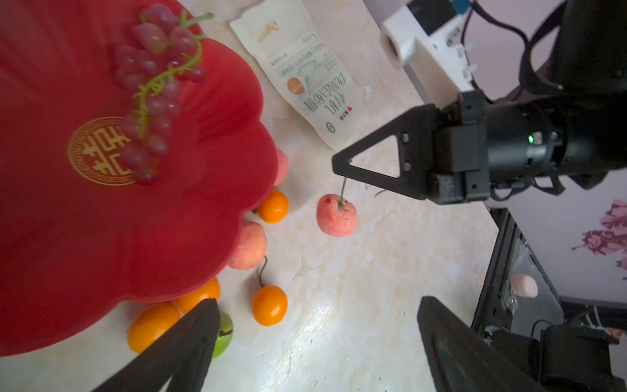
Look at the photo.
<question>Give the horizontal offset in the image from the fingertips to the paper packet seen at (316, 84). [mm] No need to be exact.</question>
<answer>3 mm right</answer>
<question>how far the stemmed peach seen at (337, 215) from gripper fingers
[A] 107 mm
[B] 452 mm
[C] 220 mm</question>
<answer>A</answer>
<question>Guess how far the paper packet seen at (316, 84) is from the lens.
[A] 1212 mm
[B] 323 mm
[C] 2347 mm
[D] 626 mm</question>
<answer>B</answer>
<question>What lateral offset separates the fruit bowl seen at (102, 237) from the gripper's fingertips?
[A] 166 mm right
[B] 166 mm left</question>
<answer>B</answer>
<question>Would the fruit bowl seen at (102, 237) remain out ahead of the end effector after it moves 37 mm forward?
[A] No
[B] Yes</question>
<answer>B</answer>
